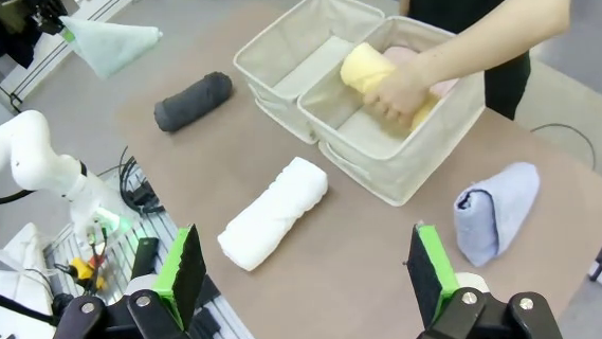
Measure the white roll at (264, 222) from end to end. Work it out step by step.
True size ≈ 21.5 cm
Opposite edges: (229, 258), (319, 168)
Apparent size = sqrt((319 - 229)^2 + (258 - 168)^2) = 127 px
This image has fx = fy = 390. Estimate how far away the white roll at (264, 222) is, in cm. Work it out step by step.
Distance from the camera = focal length * true size / apparent size = 390 * 21.5 / 127 = 66.0 cm
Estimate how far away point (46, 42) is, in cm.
362.3
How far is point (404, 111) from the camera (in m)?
0.608
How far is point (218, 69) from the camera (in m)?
1.044
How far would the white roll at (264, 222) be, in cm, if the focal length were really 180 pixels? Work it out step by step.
Distance from the camera = focal length * true size / apparent size = 180 * 21.5 / 127 = 30.5 cm
